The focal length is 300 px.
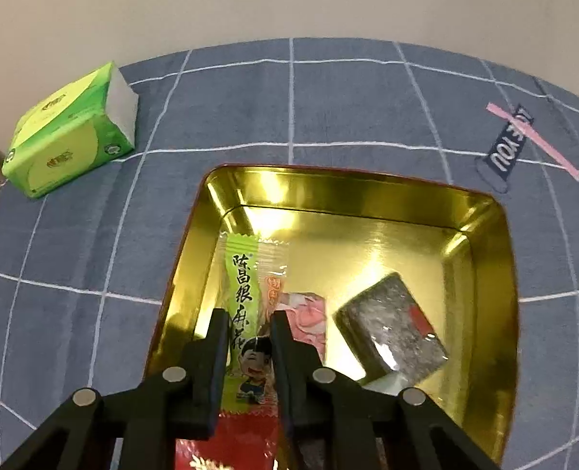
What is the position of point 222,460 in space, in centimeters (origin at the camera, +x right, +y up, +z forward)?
(-2.4, -9.2, 9.3)

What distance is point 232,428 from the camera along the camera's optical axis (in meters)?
0.101

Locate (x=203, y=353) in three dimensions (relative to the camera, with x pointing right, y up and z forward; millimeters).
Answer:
(-26, -37, 85)

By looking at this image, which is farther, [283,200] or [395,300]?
[283,200]

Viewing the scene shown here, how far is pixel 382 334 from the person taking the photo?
13.6 cm

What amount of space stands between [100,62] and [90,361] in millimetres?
390

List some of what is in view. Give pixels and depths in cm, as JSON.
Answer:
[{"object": "pink-wrapped snack", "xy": [304, 316], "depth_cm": 14.5}, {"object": "gold tin tray", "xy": [494, 243], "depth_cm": 14.6}, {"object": "dark grey wrapped block", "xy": [391, 325], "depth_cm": 13.8}, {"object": "green tissue pack", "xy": [70, 132], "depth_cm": 18.5}, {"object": "long green snack packet", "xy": [246, 306], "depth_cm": 11.5}]

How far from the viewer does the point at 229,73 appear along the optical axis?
0.272m

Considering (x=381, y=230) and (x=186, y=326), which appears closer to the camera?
(x=186, y=326)

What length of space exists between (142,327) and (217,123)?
0.581 feet

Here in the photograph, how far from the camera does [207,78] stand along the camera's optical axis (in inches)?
10.70

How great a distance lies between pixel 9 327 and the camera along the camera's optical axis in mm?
168

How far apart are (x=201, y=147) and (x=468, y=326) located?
23.8 cm

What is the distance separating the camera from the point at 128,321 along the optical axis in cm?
16.8

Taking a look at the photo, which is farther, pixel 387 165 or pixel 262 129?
pixel 262 129

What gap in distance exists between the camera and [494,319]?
0.439ft

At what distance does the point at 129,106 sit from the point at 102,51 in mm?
166

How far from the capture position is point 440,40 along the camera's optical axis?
0.897ft
